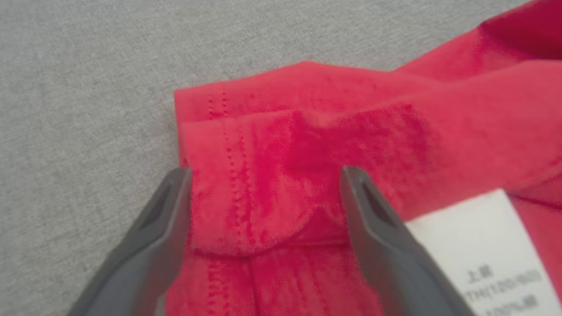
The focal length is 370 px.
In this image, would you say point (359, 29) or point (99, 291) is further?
point (359, 29)

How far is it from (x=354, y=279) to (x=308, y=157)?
3.8cm

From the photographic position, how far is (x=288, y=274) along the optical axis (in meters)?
0.103

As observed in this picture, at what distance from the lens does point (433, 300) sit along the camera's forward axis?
66mm

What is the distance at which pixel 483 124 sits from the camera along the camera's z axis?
0.105 metres

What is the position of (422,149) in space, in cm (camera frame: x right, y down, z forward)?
(3.9, -0.2, 10.3)

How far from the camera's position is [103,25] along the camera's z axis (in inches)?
6.64

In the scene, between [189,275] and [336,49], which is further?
[336,49]

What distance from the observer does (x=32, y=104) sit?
0.137m

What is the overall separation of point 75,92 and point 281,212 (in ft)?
0.317

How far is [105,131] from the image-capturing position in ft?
0.436

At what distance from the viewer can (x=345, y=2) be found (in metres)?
0.196

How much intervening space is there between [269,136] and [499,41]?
0.446 feet

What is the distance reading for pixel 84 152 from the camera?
12.7 centimetres

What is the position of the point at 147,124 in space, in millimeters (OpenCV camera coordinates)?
(-50, -13, 137)

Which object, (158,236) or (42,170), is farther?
(42,170)

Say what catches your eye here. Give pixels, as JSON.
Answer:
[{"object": "garment", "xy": [546, 112]}, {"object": "white care label", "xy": [493, 271]}]

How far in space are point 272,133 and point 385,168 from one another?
0.121 feet
